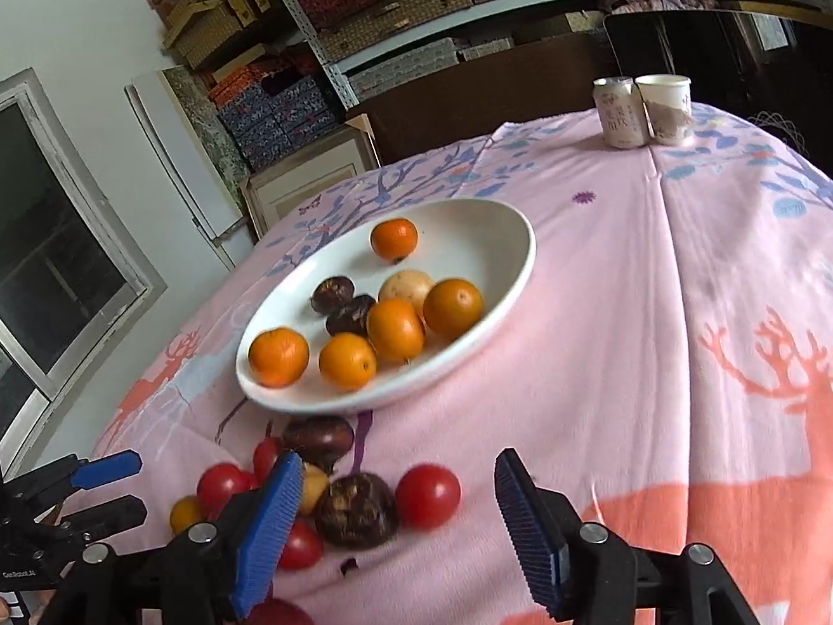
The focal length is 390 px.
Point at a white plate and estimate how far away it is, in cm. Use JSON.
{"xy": [480, 241], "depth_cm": 31.9}
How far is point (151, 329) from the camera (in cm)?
121.2
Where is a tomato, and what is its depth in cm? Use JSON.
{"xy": [427, 493], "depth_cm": 16.1}
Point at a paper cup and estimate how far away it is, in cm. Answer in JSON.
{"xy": [663, 92], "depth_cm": 29.7}
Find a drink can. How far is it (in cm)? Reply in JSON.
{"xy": [618, 98], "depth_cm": 34.0}
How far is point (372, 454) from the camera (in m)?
0.223
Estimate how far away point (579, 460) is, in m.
0.161
